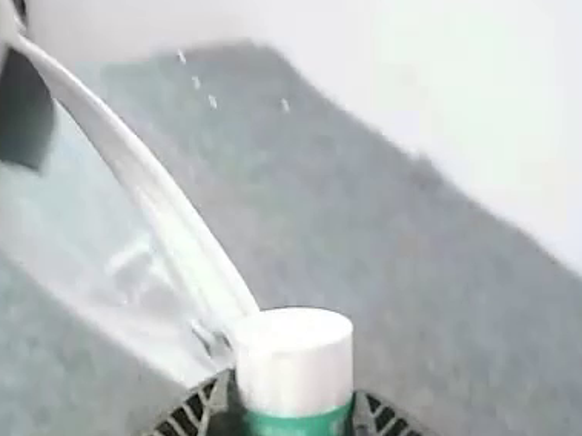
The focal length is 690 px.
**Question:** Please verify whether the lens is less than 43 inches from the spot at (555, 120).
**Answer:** yes

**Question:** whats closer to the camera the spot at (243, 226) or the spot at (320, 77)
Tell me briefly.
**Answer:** The spot at (243, 226) is nearer.

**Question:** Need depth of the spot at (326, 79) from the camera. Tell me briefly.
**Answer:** I'd estimate 28.5 inches.

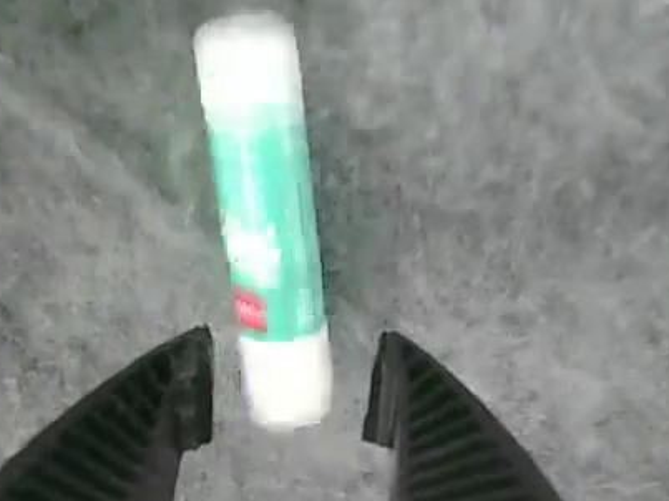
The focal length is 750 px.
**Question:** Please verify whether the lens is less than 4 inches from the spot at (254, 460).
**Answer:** no

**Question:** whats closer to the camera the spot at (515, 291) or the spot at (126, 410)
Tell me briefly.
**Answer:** The spot at (126, 410) is nearer.

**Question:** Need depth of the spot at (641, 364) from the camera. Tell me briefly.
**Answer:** I'd estimate 8.3 inches.

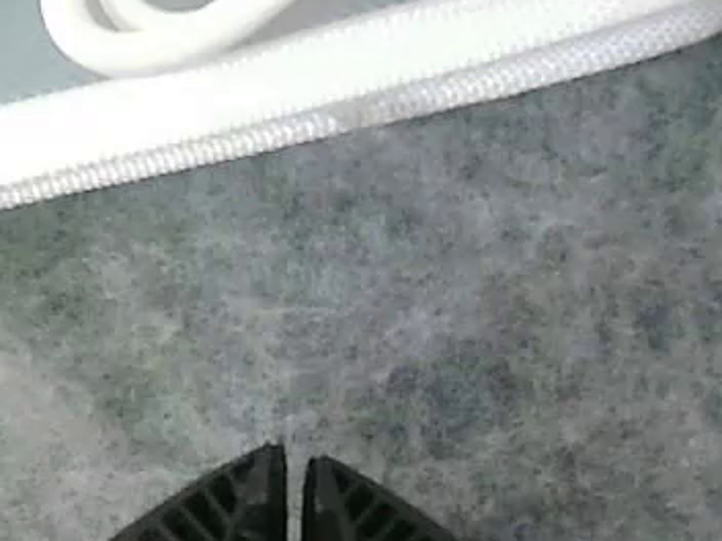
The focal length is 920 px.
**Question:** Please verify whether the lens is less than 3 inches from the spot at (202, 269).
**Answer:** no

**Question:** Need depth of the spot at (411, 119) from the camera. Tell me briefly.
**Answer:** I'd estimate 6.6 inches.

